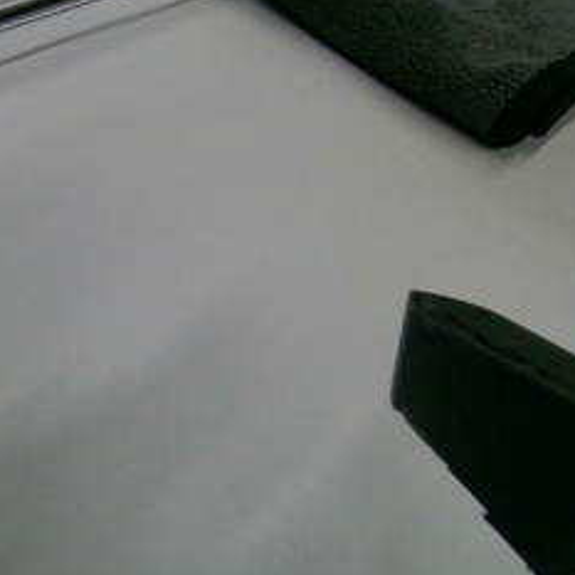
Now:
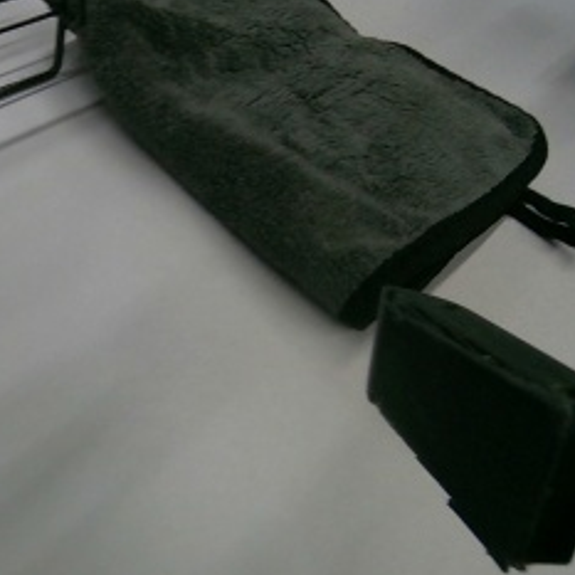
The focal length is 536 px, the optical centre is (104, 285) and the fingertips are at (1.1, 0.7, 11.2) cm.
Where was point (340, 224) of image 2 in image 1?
[490, 49]
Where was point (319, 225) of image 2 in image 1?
[471, 50]
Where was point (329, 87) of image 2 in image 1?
out of view
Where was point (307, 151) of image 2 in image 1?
out of view
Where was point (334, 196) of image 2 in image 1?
[482, 26]
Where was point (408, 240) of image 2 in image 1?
[555, 59]
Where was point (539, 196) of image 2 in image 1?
out of view
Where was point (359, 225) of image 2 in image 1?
[507, 50]
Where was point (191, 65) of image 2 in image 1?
out of view
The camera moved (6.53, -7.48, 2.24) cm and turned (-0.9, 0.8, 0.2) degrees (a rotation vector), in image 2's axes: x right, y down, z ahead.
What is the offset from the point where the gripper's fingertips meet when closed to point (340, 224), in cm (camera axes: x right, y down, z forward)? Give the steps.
In image 1: (490, 49)
Lens distortion: small
With the camera's turn undone = (490, 49) rotated by (0.9, -0.8, -0.2) degrees = (481, 40)
Shift in y = 40 - 224 = -184 px
Pixels from centre = 40 - 285 = -245 px
Depth = (focal length * move down - pixels from centre * move ahead) / shift = (536 * (-7.48) - (-245) * 2.24) / (-184) = (-4009.28 - (-548.8)) / (-184) = -3460.48 / (-184) = 18.8 cm
Right of the camera = (x - centre x) * depth / focal length = (340 - 104) * 18.8 / 536 = 8.3 cm
Down from the camera = (y - centre y) * depth / focal length = (224 - 285) * 18.8 / 536 = -2.1 cm
From the fingertips = (right, down, depth) - fingertips = (8.3, -2.1, 18.8) - (1.1, 0.7, 11.2) = (7.2, -2.8, 7.6) cm
Would closing now pinch that exact spot? no
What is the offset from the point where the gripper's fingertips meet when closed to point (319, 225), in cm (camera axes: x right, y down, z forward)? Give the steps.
In image 1: (471, 50)
Lens distortion: small
With the camera's turn undone = (471, 50) rotated by (0.9, -0.8, -0.2) degrees = (462, 41)
Shift in y = 41 - 225 = -184 px
Pixels from centre = 41 - 285 = -244 px
Depth = (focal length * move down - pixels from centre * move ahead) / shift = (536 * (-7.48) - (-244) * 2.24) / (-184) = (-4009.28 - (-546.56)) / (-184) = -3462.72 / (-184) = 18.8 cm
Right of the camera = (x - centre x) * depth / focal length = (319 - 104) * 18.8 / 536 = 7.5 cm
Down from the camera = (y - centre y) * depth / focal length = (225 - 285) * 18.8 / 536 = -2.1 cm
From the fingertips = (right, down, depth) - fingertips = (7.5, -2.1, 18.8) - (1.1, 0.7, 11.2) = (6.4, -2.8, 7.6) cm
Would closing now pinch that exact spot? no
